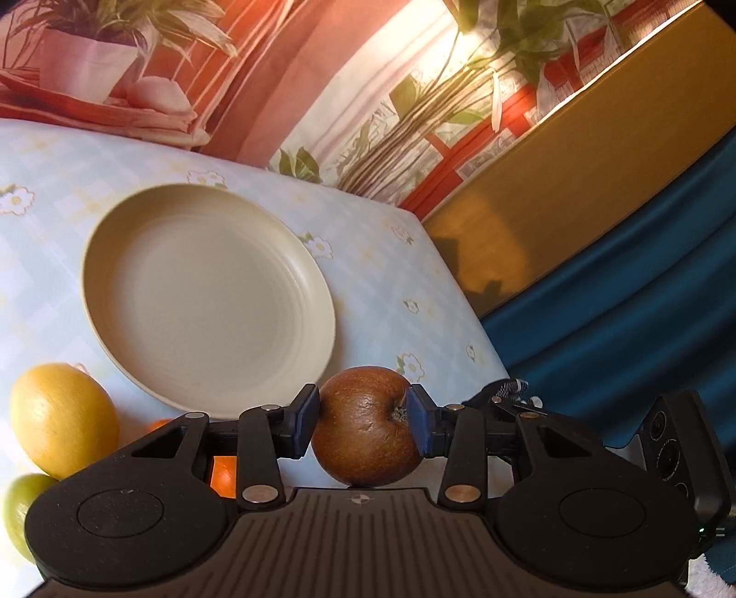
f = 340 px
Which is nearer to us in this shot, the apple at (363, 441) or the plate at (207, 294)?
apple

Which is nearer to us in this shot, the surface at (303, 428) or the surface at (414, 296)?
surface at (303, 428)

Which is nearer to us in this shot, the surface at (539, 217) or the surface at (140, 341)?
surface at (140, 341)

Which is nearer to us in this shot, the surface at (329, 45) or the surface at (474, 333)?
surface at (329, 45)

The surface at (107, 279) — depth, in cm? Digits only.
18

